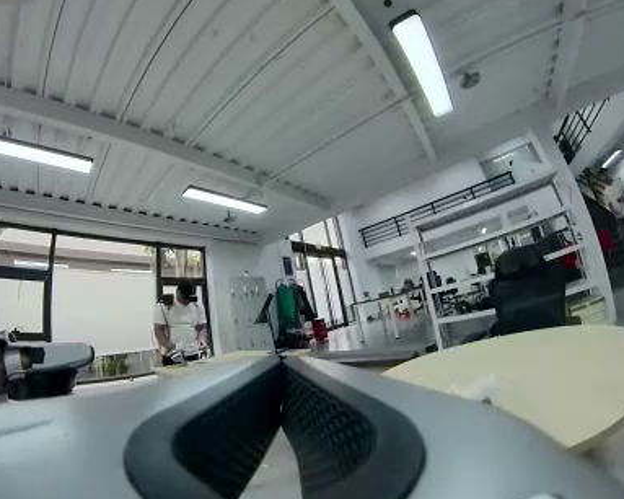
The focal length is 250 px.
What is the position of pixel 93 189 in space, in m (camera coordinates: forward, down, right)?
(2.395, -0.743, -2.769)

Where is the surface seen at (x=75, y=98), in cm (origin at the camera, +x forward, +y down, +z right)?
(125.2, -120.4, -186.8)

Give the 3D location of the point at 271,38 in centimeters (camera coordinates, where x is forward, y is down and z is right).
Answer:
(139.0, -149.4, -25.9)

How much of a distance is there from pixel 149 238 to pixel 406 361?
14.501 feet

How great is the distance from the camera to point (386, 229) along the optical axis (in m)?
5.891

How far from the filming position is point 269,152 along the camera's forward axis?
2.712m

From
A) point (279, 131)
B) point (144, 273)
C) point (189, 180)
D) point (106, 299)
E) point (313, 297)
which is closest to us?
point (279, 131)

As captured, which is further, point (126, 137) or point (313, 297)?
point (313, 297)

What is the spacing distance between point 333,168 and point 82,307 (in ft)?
14.572

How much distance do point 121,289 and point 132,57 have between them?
360.6cm

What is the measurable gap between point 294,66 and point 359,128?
1148 mm

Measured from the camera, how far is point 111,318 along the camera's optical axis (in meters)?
3.225

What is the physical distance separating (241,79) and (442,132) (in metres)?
2.604

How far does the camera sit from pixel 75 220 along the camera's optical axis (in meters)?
2.767

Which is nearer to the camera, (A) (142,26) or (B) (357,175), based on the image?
(A) (142,26)

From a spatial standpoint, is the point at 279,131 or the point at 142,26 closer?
the point at 142,26

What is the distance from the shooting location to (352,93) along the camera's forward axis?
2.080m

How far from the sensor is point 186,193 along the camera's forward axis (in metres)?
2.484

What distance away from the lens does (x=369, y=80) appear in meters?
1.946

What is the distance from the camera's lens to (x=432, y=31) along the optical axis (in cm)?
148.8

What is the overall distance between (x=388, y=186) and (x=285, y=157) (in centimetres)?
175.6

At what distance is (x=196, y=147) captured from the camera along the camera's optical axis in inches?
90.86

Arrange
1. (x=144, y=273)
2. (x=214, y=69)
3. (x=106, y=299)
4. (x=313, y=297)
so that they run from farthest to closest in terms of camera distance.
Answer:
(x=313, y=297) → (x=144, y=273) → (x=106, y=299) → (x=214, y=69)
